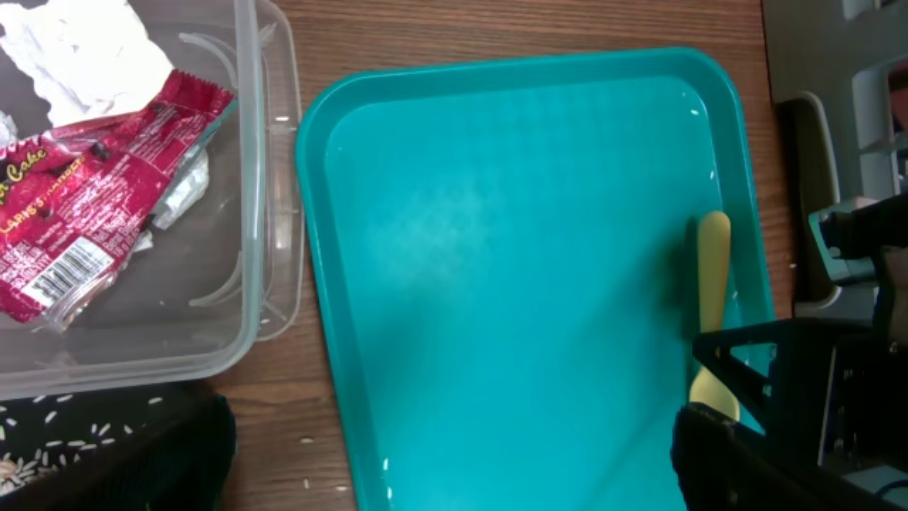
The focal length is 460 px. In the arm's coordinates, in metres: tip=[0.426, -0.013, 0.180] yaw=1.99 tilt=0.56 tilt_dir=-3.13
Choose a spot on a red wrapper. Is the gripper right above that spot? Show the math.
Red wrapper: at (87, 175)
Going straight down, the gripper lands at: (377, 327)
Error right in the picture ≈ -0.132 m
Error up in the picture ≈ 0.072 m
Picture right, in the arm's axes = (cos(yaw), sin(yaw)) = (cos(1.99), sin(1.99)) = (-0.407, 0.913)
Picture up, in the arm's axes = (-sin(yaw), cos(yaw)) = (-0.913, -0.407)
Move = error right × picture right + error up × picture up = -0.132 × (-0.407, 0.913) + 0.072 × (-0.913, -0.407) = (-0.012, -0.150) m
Goal = tip + move = (0.426, -0.013) + (-0.012, -0.150) = (0.414, -0.163) m
Distance to move = √((-0.012)² + (-0.150)²) = 0.150 m
Lined up (within 0.02 m)? 0.150 ≥ 0.02, so no
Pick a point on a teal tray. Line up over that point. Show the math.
Teal tray: at (515, 179)
Going straight down, the gripper lands at: (377, 327)
Error right in the picture ≈ 0.085 m
Error up in the picture ≈ 0.092 m
Picture right, in the arm's axes = (cos(yaw), sin(yaw)) = (cos(1.99), sin(1.99)) = (-0.407, 0.913)
Picture up, in the arm's axes = (-sin(yaw), cos(yaw)) = (-0.913, -0.407)
Move = error right × picture right + error up × picture up = 0.085 × (-0.407, 0.913) + 0.092 × (-0.913, -0.407) = (-0.119, 0.040) m
Goal = tip + move = (0.426, -0.013) + (-0.119, 0.040) = (0.307, 0.027) m
Distance to move = √((-0.119)² + 0.040²) = 0.126 m
Lined up before the move (within 0.02 m)? 0.126 ≥ 0.02, so no
